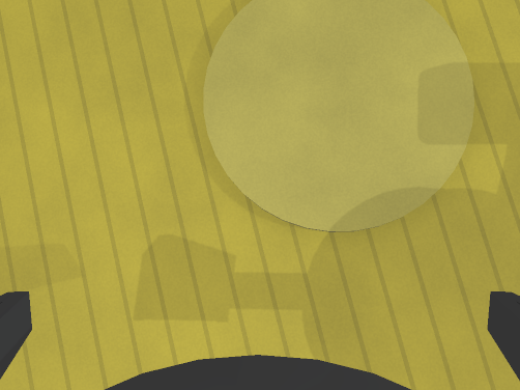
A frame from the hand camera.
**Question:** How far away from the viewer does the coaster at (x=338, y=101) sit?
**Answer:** 21 cm

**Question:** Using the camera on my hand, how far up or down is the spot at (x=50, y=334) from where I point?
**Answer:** down 4 cm

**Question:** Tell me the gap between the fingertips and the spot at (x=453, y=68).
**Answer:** 12 cm

